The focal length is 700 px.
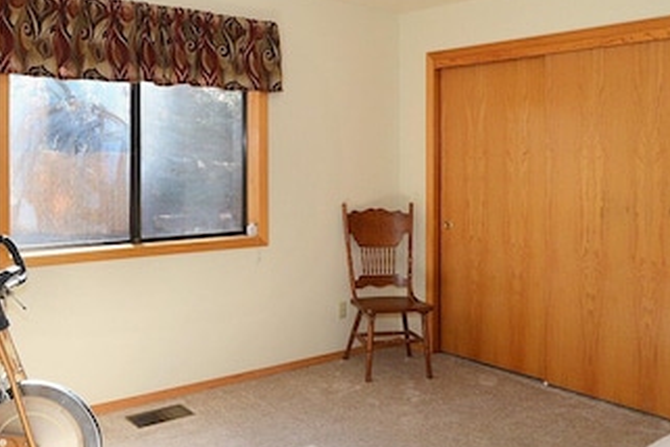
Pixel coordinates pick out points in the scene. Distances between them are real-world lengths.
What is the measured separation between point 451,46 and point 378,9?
1.95 feet

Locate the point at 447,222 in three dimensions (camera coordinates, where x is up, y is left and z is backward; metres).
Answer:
(0.01, -0.77, -4.93)

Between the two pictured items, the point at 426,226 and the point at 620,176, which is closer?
the point at 620,176

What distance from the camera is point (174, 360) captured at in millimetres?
4016

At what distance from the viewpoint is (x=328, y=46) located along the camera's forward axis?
15.1ft

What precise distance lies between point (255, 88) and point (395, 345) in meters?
1.86

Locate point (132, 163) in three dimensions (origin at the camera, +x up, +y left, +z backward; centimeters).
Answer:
(33, 113, -384)

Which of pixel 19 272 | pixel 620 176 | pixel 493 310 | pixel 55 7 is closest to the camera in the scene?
pixel 19 272

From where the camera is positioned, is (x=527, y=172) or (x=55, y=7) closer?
(x=55, y=7)

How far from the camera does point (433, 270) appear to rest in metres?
4.97

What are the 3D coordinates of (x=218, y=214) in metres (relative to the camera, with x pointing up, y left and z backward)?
(0.06, 0.72, -4.27)

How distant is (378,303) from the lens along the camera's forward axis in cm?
446

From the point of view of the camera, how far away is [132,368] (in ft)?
12.6

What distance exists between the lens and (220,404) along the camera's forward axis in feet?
12.9

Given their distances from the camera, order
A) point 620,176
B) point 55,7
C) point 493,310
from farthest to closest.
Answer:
point 493,310, point 620,176, point 55,7

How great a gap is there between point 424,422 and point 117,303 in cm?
174

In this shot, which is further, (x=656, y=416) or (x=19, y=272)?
(x=656, y=416)

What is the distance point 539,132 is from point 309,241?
62.5 inches

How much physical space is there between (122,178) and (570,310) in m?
2.71

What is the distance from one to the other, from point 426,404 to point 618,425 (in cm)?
98

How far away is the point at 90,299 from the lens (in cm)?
365

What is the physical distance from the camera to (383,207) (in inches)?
197

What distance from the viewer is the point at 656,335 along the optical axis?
3887 millimetres
